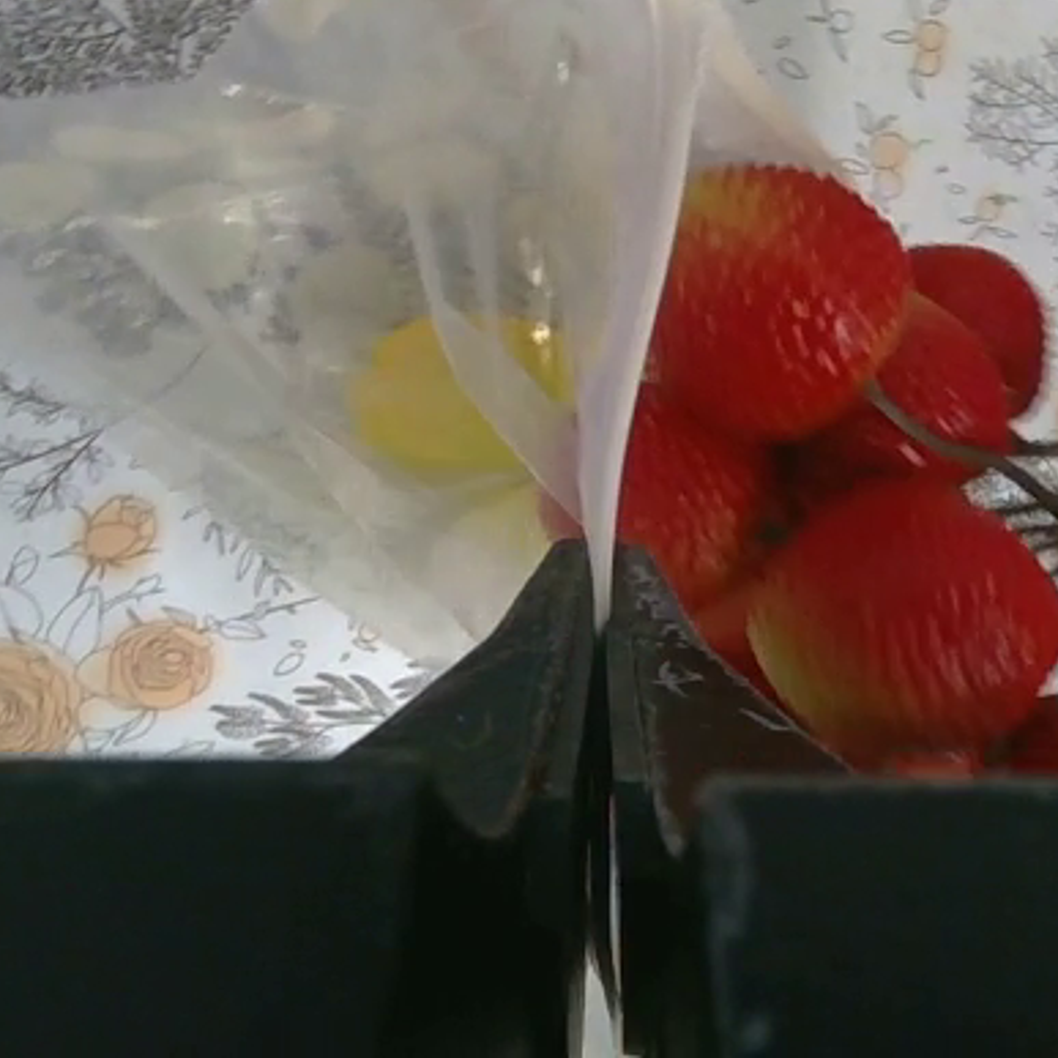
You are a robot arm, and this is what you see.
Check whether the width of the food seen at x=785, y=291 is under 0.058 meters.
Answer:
yes
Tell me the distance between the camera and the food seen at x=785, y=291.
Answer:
about 0.147 meters
